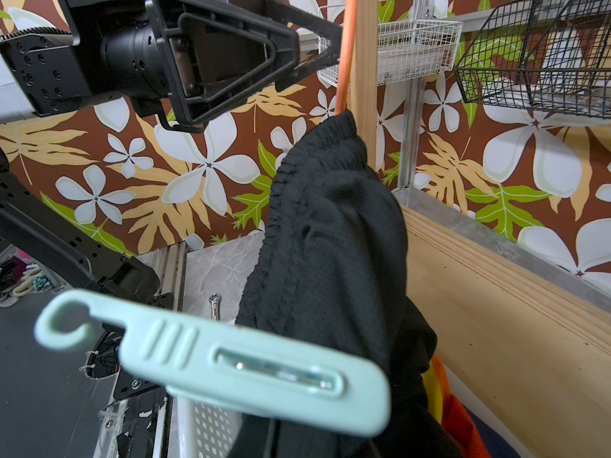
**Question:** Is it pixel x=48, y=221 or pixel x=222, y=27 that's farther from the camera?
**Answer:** Pixel x=48, y=221 is further.

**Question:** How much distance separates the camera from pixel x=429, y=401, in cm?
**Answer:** Roughly 14.6 centimeters.

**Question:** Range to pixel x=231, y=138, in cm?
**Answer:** Its depth is about 64.0 centimeters.

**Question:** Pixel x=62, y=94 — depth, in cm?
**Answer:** About 22.0 centimeters from the camera.

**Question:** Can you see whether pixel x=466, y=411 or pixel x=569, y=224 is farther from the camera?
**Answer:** Looks like pixel x=569, y=224.

